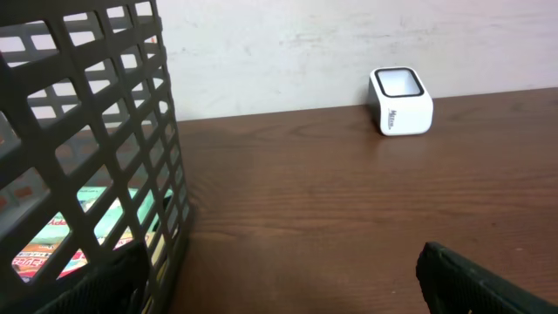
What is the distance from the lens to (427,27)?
53.5 centimetres

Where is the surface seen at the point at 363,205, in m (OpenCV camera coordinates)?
(0.101, 0.059, 0.349)

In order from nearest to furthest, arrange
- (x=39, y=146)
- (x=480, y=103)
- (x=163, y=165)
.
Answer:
(x=39, y=146), (x=163, y=165), (x=480, y=103)

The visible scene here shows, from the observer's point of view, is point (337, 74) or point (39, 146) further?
point (337, 74)

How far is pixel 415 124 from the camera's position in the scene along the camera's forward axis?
0.48 m

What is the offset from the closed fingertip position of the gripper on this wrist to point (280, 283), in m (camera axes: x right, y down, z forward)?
(0.000, 0.086, 0.173)

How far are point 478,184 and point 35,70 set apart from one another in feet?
1.44

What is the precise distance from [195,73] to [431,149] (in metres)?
0.44

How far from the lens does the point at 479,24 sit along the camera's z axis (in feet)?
1.77

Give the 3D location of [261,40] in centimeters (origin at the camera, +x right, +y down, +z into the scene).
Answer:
(-3.5, -21.9, 52.9)

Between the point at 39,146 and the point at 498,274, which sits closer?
the point at 39,146

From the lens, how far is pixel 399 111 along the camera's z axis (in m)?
0.46

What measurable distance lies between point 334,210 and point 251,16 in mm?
375

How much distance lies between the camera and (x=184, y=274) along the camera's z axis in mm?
283

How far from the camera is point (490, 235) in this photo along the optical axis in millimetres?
296

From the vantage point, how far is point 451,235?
30.1 cm

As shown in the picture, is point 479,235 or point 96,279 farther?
point 479,235

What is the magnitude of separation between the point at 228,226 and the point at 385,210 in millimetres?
188

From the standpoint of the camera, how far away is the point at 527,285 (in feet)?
0.82

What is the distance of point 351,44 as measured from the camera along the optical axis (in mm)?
542

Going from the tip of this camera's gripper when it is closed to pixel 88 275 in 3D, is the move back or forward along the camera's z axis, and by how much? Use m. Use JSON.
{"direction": "back", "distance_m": 0.025}

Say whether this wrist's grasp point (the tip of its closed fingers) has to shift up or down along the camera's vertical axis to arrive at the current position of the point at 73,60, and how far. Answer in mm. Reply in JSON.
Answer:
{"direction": "up", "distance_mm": 78}

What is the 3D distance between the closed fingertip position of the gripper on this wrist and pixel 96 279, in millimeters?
52

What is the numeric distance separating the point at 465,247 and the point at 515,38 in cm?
50.9

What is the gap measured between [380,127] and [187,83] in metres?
0.38

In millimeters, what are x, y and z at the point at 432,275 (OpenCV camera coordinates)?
(45, 35, 84)

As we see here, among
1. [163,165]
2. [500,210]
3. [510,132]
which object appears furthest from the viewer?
[510,132]
